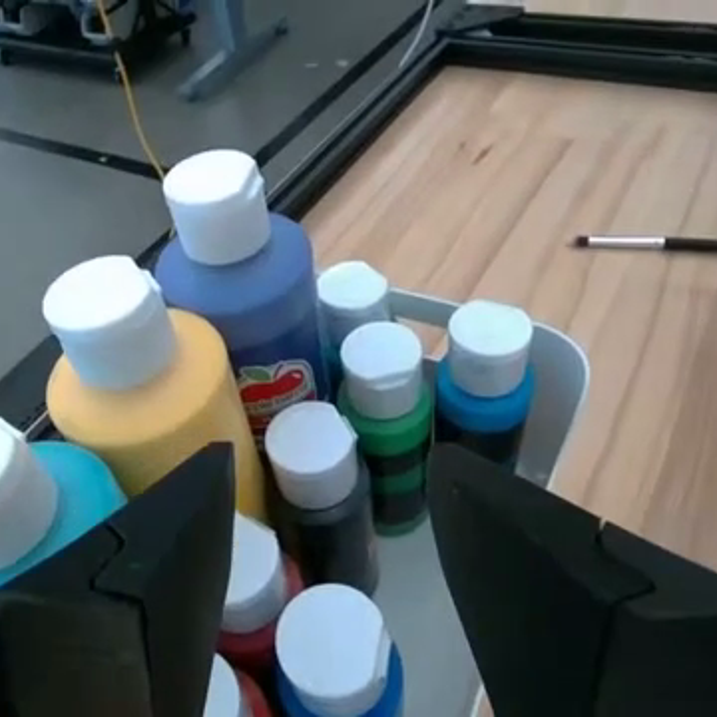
If someone at the camera is told to take the leftmost of the two, which do they pick, the yellow bottle at 144,405 or the small blue bottle at 484,377?
the yellow bottle
If a push sent the yellow bottle at 144,405 sliding toward the small blue bottle at 484,377, which direction would it head from the camera's viewpoint, right or left?
right
